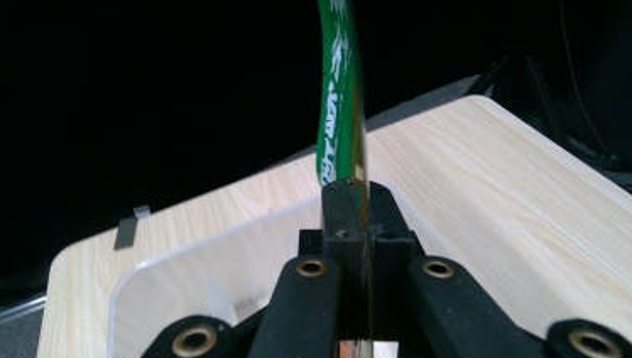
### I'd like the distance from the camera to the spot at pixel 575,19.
Estimated at 1106 mm.

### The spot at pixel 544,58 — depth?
1212 mm or so.

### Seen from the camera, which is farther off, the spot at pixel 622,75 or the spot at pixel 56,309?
The more distant is the spot at pixel 622,75.

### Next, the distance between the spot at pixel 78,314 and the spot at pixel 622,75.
~1400 mm

